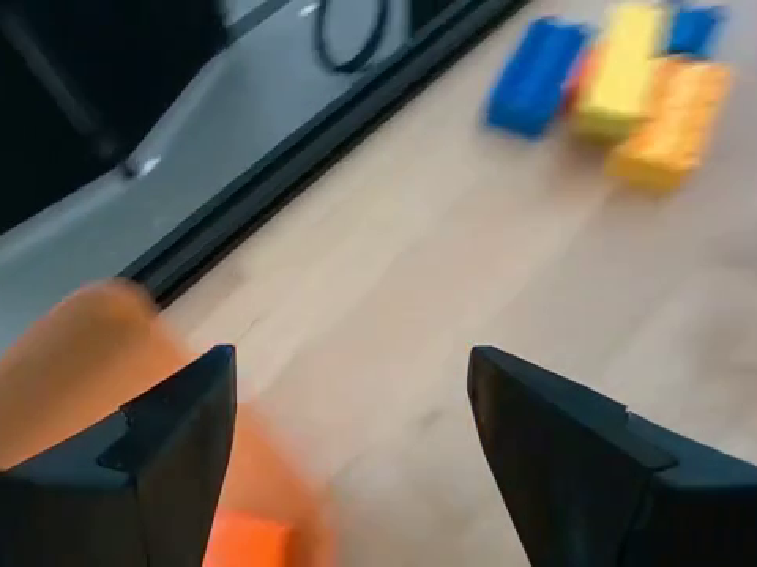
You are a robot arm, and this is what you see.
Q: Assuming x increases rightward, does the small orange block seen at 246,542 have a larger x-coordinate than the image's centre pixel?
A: no
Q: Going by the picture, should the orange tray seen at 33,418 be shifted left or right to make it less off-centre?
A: right
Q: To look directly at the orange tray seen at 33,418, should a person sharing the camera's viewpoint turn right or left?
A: left
